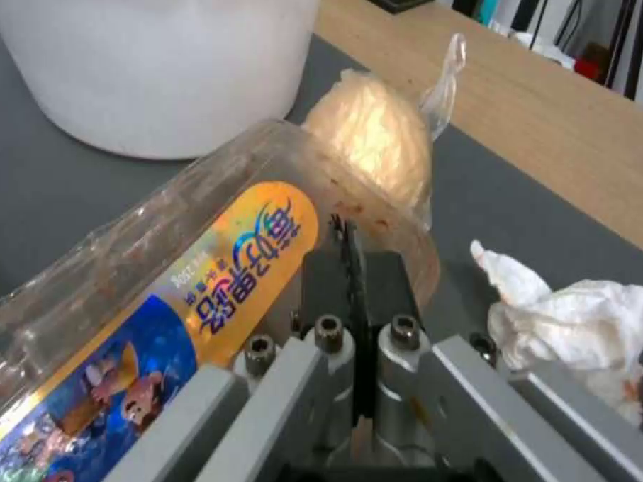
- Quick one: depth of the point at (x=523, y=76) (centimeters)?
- I'd estimate 38.8 cm.
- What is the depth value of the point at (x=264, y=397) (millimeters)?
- Approximately 68 mm.
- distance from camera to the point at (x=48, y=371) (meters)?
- Around 0.097 m.
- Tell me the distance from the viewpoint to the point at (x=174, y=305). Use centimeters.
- Roughly 11.3 cm from the viewpoint.
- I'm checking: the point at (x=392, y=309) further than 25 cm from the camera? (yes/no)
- no
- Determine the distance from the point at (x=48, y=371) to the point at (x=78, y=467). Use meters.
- Estimated: 0.024 m.
